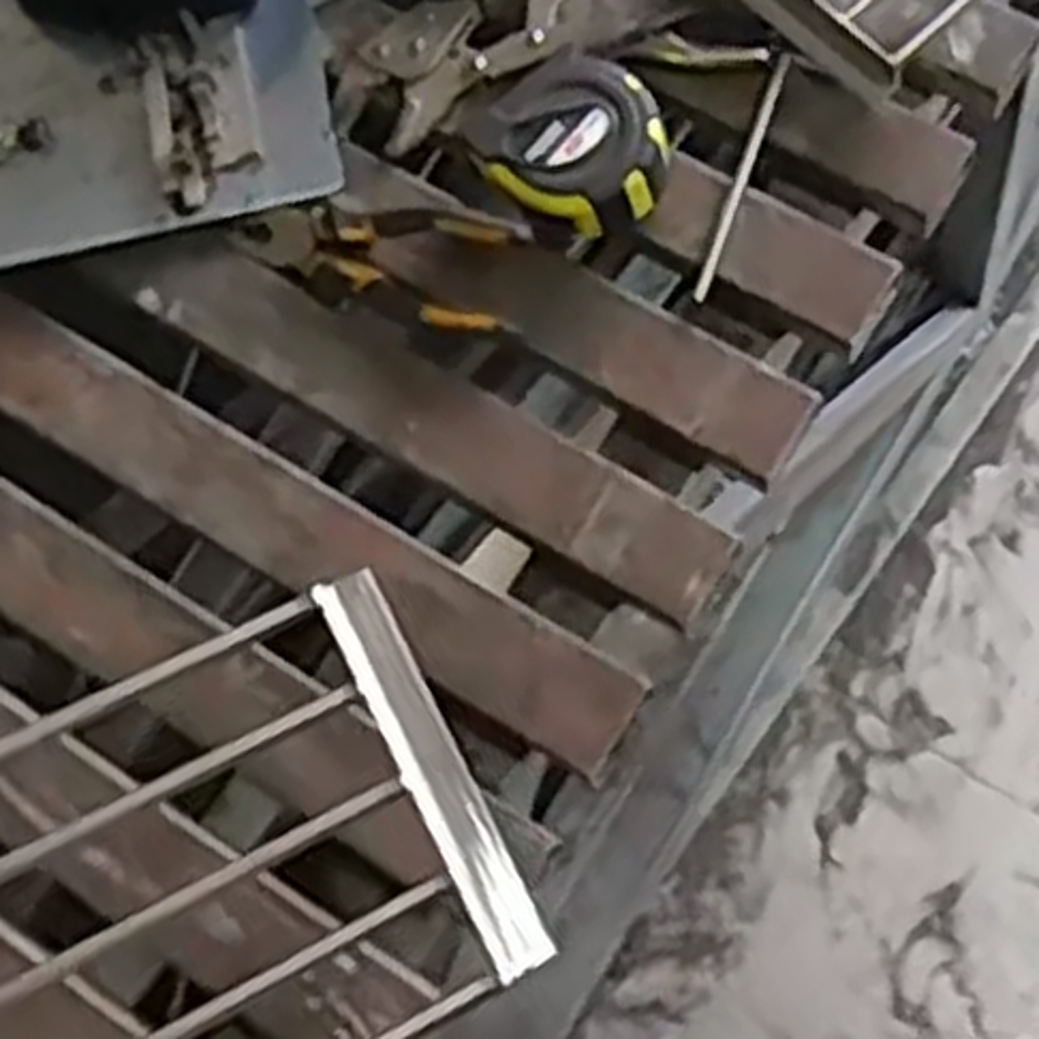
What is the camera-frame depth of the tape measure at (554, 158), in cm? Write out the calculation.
Opposite edges: (519, 79), (635, 229)
Real span parallel to the image plane: about 9.2 cm
Span in the image = sqrt((635 - 519)^2 + (229 - 79)^2) = 190 px
Focal length: about 1560 px
Distance from the camera = focal length * real span / span in the image = 1560 * 9.2 / 190 = 75.5 cm
